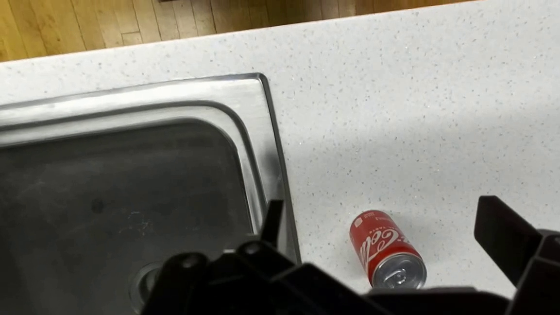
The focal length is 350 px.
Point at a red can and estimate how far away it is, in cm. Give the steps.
Pixel: (384, 243)
Endpoints: (361, 263), (409, 242)
Apparent size = √((409 − 361)² + (263 − 242)²) = 52 px
Actual size ≈ 5.3 cm
Distance from the camera = focal length × actual size ÷ apparent size = 350 × 5.3 ÷ 52 = 35.7 cm
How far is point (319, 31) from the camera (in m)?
0.37
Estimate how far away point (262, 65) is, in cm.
37.2
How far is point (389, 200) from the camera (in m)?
0.43
